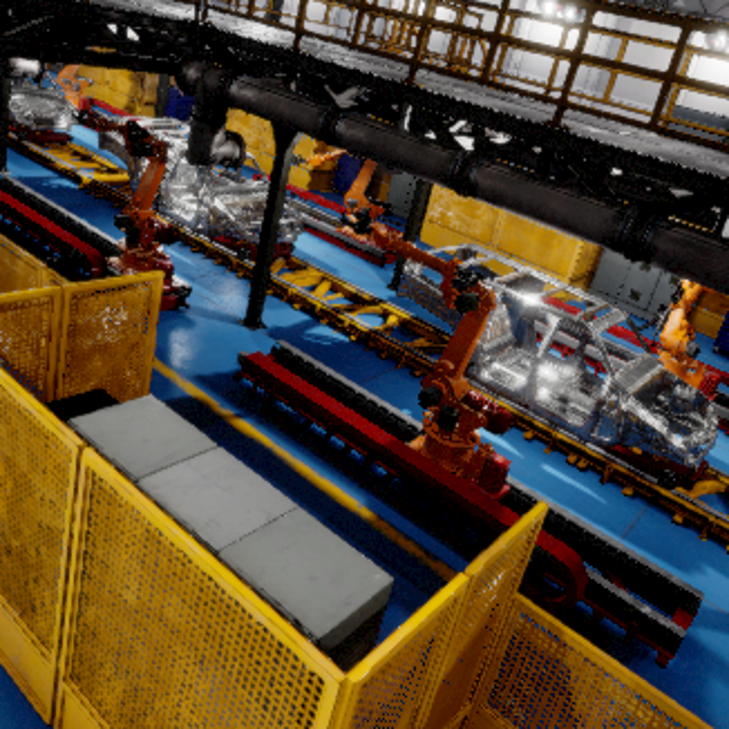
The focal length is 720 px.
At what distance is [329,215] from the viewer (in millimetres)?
16595

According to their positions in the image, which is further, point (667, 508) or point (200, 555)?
point (667, 508)

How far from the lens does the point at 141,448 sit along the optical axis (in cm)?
434

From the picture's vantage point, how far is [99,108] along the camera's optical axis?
2366cm

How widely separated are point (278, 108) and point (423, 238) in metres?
9.03

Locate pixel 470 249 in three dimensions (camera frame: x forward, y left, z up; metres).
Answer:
(11.49, -1.74, 1.92)

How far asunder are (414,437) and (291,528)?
5019mm

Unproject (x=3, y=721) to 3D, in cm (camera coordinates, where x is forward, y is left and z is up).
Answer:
(512, 240, -233)

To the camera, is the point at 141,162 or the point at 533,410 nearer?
the point at 533,410

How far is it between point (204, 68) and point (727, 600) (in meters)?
9.39

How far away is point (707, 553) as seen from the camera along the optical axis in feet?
28.2

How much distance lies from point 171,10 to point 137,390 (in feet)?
26.5

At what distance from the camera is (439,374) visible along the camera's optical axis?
8132 mm

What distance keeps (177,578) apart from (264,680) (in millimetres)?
666

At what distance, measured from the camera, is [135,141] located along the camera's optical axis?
10.6 metres

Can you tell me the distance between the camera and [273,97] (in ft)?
30.1

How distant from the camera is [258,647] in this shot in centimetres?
353

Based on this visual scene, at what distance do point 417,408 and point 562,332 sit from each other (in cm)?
472

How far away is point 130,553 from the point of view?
13.4 ft

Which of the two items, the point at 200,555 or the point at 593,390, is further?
the point at 593,390

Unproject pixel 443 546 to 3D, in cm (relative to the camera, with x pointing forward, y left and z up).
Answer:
(767, -83, -184)

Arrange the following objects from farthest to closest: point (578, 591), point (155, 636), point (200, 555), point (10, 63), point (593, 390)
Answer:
1. point (10, 63)
2. point (593, 390)
3. point (578, 591)
4. point (155, 636)
5. point (200, 555)

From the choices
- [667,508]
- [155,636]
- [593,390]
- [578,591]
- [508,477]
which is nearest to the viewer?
[155,636]
